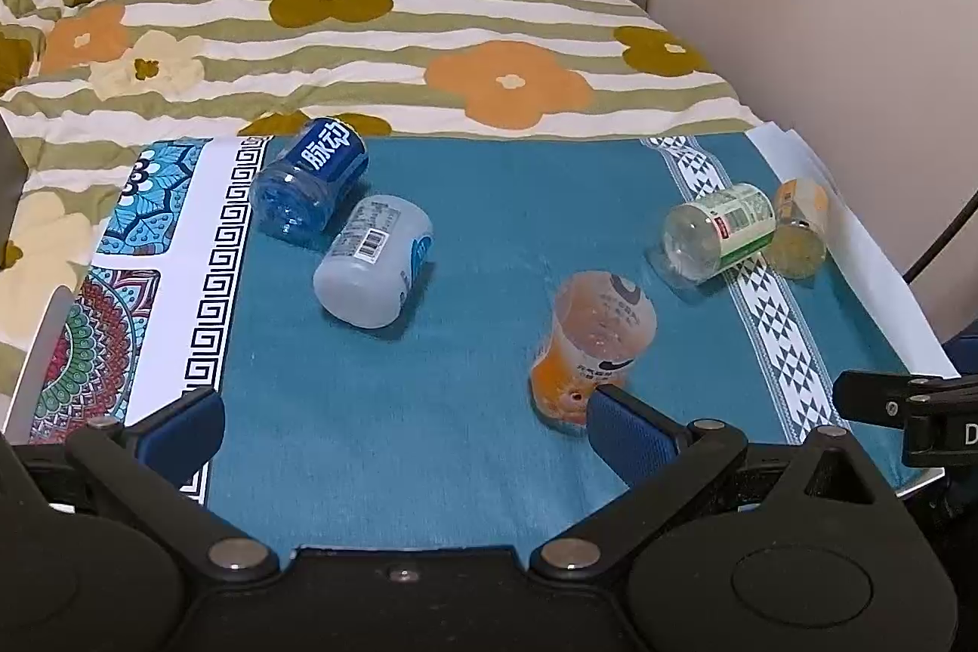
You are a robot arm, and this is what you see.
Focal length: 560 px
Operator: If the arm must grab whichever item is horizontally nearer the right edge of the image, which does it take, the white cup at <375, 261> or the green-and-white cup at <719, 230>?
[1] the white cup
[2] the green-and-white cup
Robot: 2
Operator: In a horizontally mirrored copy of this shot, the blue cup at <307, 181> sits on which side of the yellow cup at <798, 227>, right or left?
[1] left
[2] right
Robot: 2
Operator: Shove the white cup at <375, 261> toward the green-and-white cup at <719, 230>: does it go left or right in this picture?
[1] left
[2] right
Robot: 2
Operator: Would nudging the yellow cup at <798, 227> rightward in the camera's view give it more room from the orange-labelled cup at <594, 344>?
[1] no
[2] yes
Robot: 2
